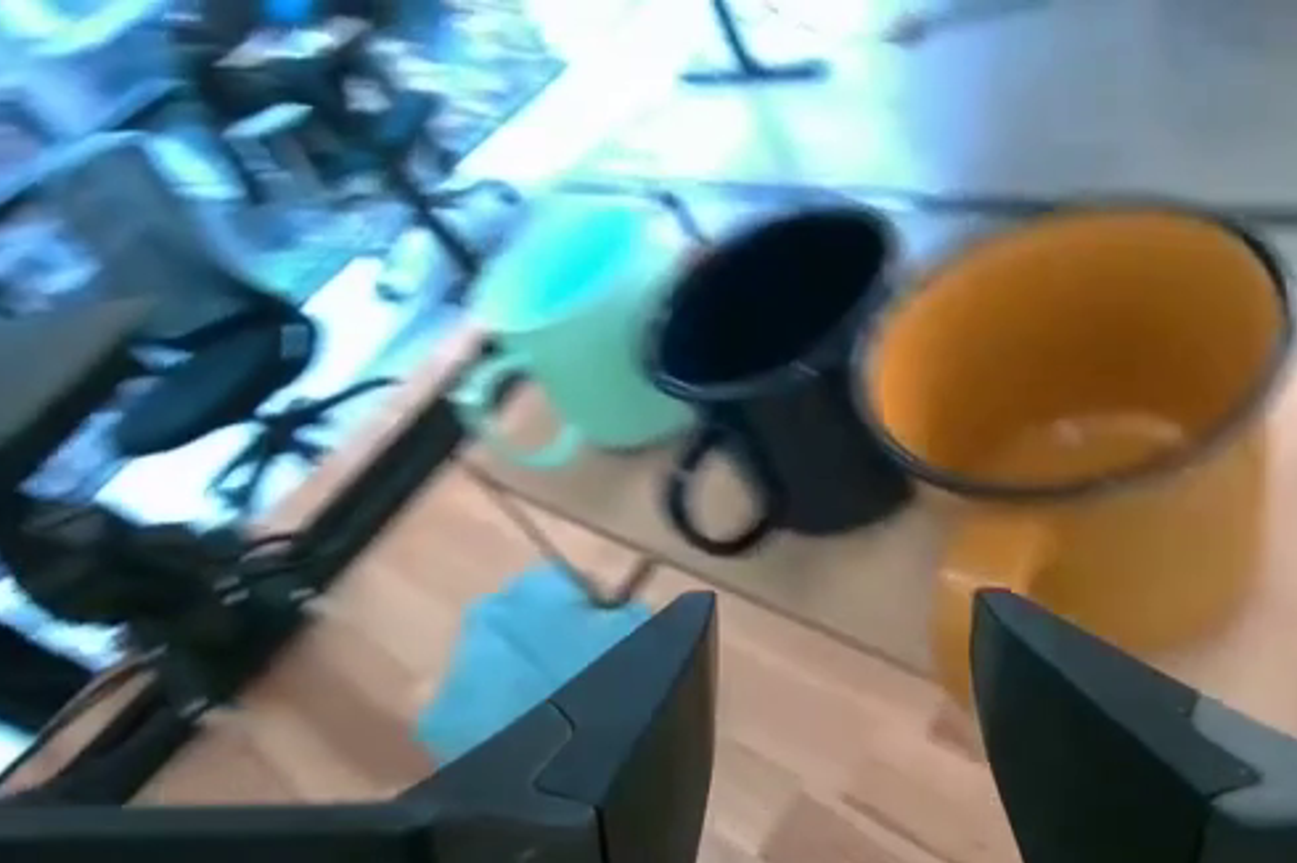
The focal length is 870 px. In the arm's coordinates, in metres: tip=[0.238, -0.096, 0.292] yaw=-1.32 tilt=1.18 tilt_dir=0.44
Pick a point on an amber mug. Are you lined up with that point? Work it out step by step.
Amber mug: at (1091, 371)
Going straight down, the gripper lands: below the image
Error right in the image: about 0.048 m
Error up in the image: about 0.156 m
Image right, in the arm's axes = (cos(yaw), sin(yaw)) = (cos(-1.32), sin(-1.32)) = (0.248, -0.969)
Image up, in the arm's axes = (-sin(yaw), cos(yaw)) = (0.969, 0.248)
Move = error right * image right + error up * image up = 0.048 * (0.248, -0.969) + 0.156 * (0.969, 0.248) = (0.163, -0.008) m
Goal = tip + move = (0.238, -0.096) + (0.163, -0.008) = (0.401, -0.104) m
Length of the move = sqrt(0.163^2 + (-0.008)^2) = 0.163 m
Lined up (within 0.02 m)? 0.163 >= 0.02, so no
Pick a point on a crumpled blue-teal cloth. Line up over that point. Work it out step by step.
Crumpled blue-teal cloth: at (517, 657)
Going straight down, the gripper lands: below the image
Error right in the image: about -0.286 m
Error up in the image: about 0.212 m
Image right, in the arm's axes = (cos(yaw), sin(yaw)) = (cos(-1.32), sin(-1.32)) = (0.248, -0.969)
Image up, in the arm's axes = (-sin(yaw), cos(yaw)) = (0.969, 0.248)
Move = error right * image right + error up * image up = -0.286 * (0.248, -0.969) + 0.212 * (0.969, 0.248) = (0.135, 0.330) m
Goal = tip + move = (0.238, -0.096) + (0.135, 0.330) = (0.373, 0.234) m
Length of the move = sqrt(0.135^2 + 0.330^2) = 0.357 m
Lined up already (within 0.02 m)? 0.357 >= 0.02, so no
